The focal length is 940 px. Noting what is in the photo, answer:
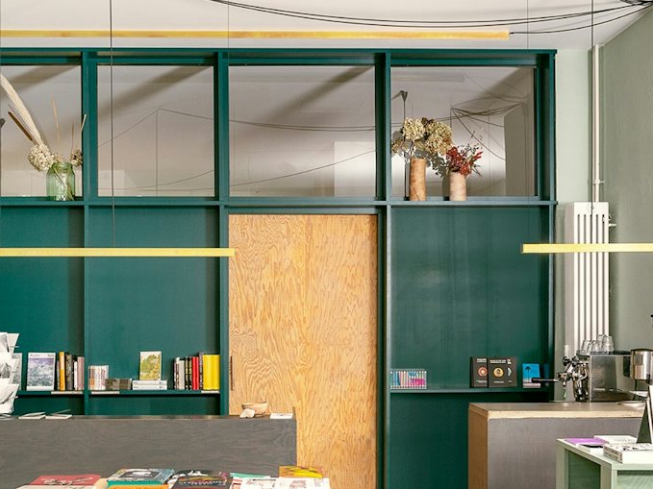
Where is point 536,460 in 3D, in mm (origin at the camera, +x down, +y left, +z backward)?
(1125, -1082, -4861)

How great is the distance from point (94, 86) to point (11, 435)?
8.93 feet

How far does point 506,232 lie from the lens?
22.3 feet

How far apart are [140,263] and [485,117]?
2.70 m

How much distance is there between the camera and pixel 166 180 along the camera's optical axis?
6.63m

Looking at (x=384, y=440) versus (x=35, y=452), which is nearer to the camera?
(x=35, y=452)

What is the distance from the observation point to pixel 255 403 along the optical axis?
661 centimetres

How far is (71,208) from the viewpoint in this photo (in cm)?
650

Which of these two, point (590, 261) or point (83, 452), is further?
point (590, 261)

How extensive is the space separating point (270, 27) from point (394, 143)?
1.23 metres

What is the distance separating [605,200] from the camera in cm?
671

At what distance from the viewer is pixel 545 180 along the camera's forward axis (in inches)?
266

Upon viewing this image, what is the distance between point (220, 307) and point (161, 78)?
1686 millimetres

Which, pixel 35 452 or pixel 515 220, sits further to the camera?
pixel 515 220

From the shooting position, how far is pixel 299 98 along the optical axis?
6.85 m

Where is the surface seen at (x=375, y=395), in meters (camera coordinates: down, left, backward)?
(1.09, -0.35, -6.69)

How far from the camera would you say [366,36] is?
6319mm

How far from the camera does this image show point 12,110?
6.54m

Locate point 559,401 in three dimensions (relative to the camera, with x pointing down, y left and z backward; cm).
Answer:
(109, -160, -651)

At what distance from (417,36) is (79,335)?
3052 millimetres

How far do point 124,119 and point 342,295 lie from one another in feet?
6.54
